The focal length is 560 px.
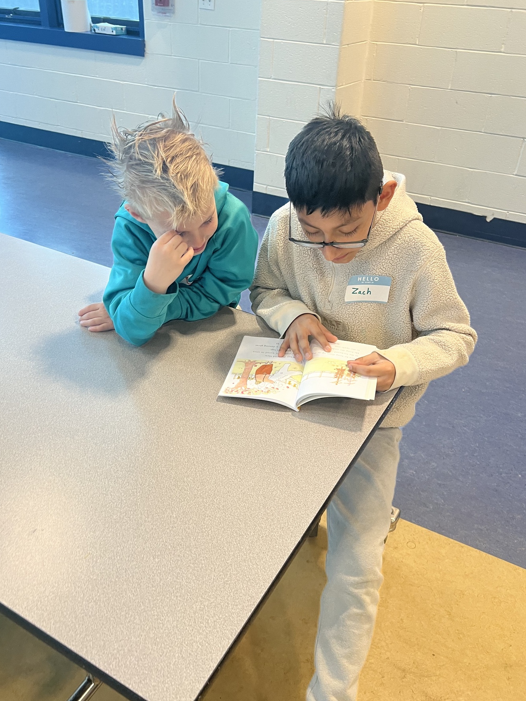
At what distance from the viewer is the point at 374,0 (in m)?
2.94

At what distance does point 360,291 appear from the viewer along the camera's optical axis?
1.14 m

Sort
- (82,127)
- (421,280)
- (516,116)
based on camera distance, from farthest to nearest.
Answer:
(82,127) → (516,116) → (421,280)

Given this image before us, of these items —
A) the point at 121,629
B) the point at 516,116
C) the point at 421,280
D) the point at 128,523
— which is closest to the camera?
the point at 121,629

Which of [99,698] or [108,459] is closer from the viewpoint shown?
[108,459]

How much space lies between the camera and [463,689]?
1.19m

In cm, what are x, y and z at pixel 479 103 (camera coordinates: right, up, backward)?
(112, 128, -292)

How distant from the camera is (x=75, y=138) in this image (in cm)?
445

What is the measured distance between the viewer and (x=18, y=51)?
4.32 m

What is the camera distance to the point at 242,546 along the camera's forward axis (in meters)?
0.70

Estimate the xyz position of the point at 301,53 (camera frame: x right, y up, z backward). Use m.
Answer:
(0.19, 1.52, -2.87)

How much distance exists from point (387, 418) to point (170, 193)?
651mm

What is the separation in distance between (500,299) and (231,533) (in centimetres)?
228

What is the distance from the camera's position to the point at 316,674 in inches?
39.8

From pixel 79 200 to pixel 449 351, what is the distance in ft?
10.4

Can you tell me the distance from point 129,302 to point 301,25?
94.5 inches

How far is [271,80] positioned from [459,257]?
4.54 ft

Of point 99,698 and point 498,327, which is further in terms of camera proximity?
point 498,327

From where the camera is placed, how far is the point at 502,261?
2.99 meters

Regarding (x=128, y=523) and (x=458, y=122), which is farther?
(x=458, y=122)

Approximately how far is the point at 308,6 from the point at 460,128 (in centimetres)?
100

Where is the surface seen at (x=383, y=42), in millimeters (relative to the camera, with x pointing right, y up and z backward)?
(644, 1649, -3019)

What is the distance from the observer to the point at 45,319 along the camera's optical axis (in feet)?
3.78
